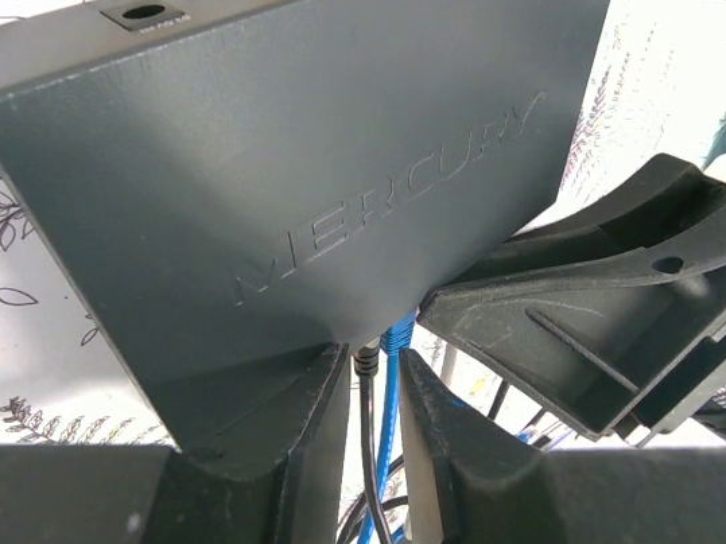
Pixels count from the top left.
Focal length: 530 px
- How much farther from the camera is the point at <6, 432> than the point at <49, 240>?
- By about 3.9 cm.
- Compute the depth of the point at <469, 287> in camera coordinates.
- About 16.8 cm from the camera.
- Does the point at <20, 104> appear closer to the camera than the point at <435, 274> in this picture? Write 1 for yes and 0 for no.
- 1
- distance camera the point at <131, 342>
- 10.0 cm from the camera.
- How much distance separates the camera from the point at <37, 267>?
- Roughly 10.6 cm.
